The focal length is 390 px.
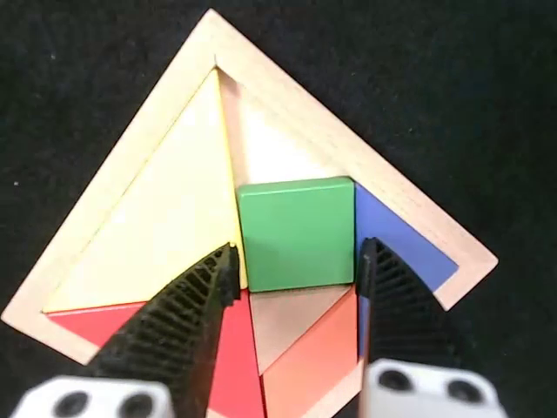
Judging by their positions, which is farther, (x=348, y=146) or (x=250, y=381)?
(x=250, y=381)

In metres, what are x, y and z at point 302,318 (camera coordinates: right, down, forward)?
(0.011, 0.042, 0.145)

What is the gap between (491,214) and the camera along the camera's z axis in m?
0.14

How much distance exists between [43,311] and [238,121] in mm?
93

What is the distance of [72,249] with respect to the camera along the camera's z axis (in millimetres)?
130

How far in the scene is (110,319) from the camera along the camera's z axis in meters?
0.14

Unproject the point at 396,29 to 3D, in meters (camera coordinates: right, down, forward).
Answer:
(0.036, -0.051, 0.117)

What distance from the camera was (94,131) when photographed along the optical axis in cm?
12.0

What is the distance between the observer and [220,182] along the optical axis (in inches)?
5.00

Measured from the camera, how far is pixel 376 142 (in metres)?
0.13

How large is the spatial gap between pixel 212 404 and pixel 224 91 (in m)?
0.12

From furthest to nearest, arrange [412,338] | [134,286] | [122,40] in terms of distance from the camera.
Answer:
[134,286] > [122,40] > [412,338]

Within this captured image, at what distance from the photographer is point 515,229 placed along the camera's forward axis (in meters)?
0.14

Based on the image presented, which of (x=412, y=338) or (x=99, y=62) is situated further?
(x=99, y=62)

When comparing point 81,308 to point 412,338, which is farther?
point 81,308

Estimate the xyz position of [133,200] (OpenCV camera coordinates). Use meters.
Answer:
(-0.045, -0.001, 0.127)

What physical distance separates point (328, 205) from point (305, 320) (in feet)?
0.16

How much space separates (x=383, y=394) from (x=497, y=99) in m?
0.10

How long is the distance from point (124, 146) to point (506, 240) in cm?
13.5

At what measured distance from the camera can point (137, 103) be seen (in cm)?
11.9

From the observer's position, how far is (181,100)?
0.12 metres

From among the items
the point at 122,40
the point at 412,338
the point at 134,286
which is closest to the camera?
the point at 412,338

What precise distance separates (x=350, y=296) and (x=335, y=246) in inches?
0.92
